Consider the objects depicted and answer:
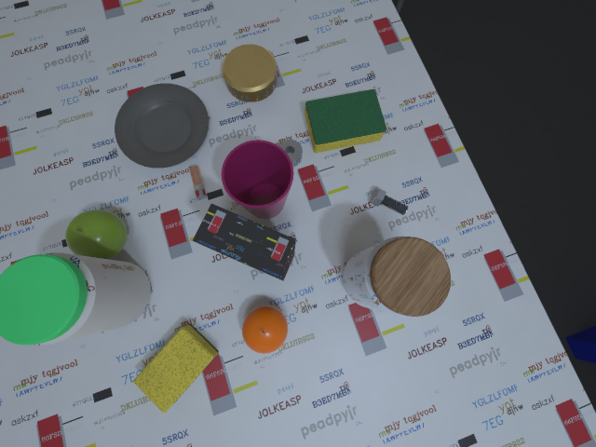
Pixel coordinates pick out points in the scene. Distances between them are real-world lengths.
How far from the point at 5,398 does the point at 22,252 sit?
0.191m

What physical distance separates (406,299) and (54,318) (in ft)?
1.065

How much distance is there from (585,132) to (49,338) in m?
2.209

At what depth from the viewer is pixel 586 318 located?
1356mm

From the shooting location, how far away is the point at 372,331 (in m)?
0.419

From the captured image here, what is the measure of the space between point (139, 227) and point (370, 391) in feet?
1.311

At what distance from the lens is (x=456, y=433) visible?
395 millimetres

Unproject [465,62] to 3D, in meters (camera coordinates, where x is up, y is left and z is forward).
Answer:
(0.867, -0.902, 1.613)

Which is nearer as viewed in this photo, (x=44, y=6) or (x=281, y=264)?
(x=281, y=264)

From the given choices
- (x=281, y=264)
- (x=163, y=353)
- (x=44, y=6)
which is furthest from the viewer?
(x=44, y=6)

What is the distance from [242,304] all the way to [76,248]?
22.1 centimetres

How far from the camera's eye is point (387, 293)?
0.279m

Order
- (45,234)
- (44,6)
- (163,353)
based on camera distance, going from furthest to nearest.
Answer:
1. (44,6)
2. (45,234)
3. (163,353)

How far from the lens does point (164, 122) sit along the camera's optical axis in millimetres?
471

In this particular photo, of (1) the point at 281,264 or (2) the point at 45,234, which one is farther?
(2) the point at 45,234

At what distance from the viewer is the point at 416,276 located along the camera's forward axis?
0.927ft

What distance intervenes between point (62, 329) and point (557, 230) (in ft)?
6.129

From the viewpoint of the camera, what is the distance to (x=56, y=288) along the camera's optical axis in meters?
0.279

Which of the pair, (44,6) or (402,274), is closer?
(402,274)

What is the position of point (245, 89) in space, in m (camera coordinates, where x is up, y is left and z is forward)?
(0.203, 0.080, 0.453)

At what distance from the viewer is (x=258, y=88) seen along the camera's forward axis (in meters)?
0.455

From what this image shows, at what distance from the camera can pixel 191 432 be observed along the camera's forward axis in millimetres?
388

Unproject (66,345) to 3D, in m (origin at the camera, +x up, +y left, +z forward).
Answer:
(-0.165, 0.314, 0.406)
